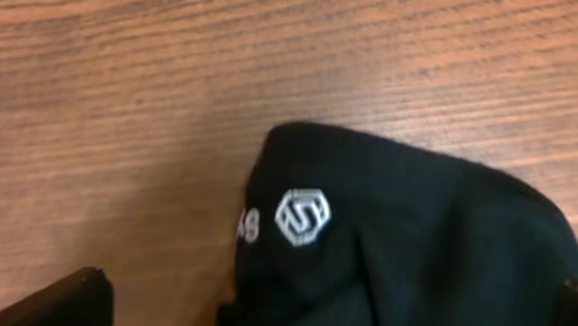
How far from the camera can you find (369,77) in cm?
17.9

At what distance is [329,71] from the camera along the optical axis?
0.18 meters

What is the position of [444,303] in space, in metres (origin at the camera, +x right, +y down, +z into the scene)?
(0.051, 0.046, 0.153)

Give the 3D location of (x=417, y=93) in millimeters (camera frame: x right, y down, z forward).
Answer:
(50, -27, 177)

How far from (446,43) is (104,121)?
135 mm

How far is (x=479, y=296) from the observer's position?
15.2 cm

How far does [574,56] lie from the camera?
17.5 centimetres

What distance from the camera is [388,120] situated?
17.6 cm

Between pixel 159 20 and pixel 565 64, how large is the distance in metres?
0.16

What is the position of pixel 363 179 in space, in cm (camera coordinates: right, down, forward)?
(2.7, 0.6, 16.7)

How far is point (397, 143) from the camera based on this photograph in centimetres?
17.2

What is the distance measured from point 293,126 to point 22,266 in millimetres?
107

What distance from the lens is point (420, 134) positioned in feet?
0.57

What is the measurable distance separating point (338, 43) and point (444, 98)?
4.7 cm

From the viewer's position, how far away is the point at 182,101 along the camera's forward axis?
0.18 m

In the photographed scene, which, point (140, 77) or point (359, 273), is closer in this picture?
point (359, 273)

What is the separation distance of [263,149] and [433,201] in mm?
65

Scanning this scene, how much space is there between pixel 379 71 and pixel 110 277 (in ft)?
0.41

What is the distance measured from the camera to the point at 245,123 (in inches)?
7.05

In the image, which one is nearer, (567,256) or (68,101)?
(567,256)
